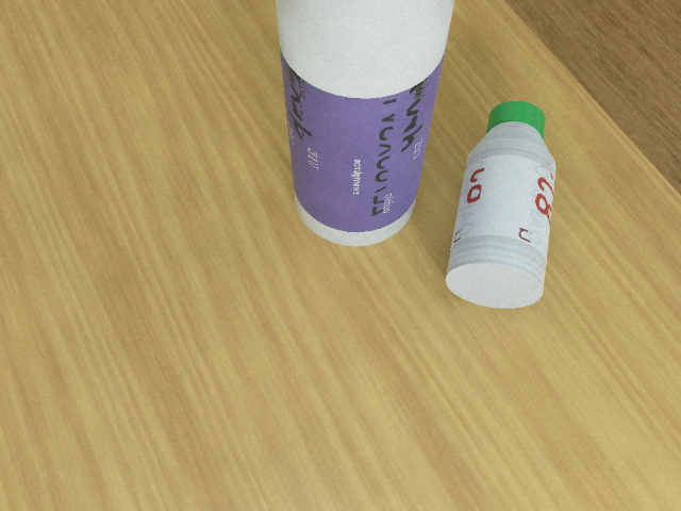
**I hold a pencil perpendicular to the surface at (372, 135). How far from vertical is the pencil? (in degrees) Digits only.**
90

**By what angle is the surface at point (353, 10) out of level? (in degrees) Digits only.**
63

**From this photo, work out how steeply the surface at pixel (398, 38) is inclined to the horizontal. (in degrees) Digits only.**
63

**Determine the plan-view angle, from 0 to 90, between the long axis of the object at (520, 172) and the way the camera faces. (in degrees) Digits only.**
12

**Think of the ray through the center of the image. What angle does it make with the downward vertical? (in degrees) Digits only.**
28

